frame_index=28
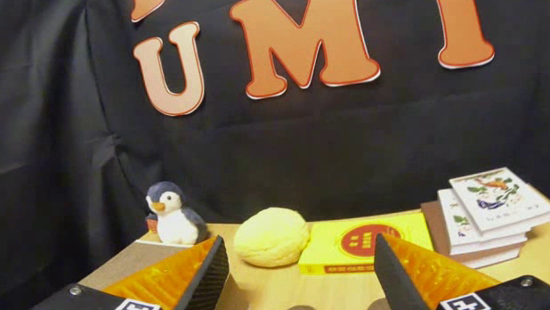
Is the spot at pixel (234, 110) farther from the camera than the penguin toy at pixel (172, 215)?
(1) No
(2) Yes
(2)
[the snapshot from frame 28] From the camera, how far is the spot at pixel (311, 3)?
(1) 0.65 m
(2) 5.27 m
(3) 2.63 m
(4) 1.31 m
(1)
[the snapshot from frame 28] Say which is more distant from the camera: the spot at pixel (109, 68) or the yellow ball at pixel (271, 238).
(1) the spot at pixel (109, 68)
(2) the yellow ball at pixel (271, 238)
(1)
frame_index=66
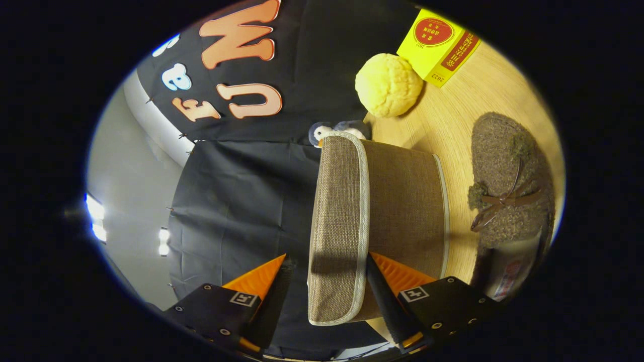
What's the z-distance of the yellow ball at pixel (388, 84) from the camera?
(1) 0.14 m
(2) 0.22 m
(2)
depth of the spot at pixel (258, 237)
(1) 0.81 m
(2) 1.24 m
(1)
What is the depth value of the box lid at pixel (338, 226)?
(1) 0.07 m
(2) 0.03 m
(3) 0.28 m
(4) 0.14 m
(4)
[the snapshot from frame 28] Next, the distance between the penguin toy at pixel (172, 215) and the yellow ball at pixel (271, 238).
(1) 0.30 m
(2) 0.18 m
(1)
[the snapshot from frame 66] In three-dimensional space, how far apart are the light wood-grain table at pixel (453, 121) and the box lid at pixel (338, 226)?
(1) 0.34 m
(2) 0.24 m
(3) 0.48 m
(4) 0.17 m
(2)
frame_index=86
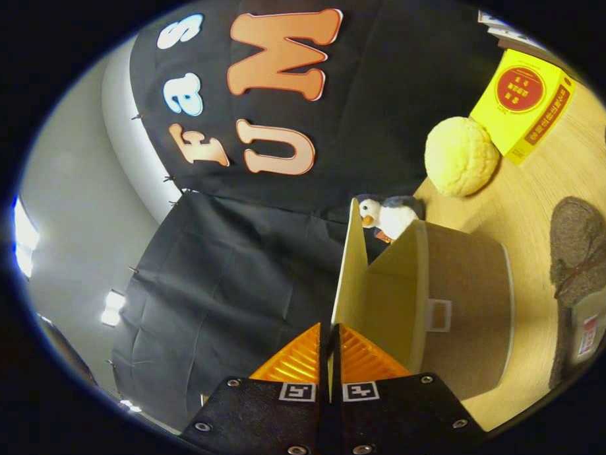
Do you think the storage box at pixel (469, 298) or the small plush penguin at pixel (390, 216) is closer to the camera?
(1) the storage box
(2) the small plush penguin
(1)
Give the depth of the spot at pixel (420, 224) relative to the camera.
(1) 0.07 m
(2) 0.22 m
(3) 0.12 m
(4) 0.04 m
(2)
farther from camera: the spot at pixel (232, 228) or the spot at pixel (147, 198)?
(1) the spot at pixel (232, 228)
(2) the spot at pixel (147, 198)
(2)
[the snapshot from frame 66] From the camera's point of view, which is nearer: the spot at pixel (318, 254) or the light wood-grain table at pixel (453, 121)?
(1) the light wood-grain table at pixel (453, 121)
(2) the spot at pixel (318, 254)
(2)
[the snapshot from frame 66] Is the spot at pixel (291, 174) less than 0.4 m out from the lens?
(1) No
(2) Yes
(1)
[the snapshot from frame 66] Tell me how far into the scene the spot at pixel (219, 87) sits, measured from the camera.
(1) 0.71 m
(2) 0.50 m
(2)
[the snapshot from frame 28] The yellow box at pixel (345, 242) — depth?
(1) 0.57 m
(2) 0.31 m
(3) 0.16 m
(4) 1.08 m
(1)
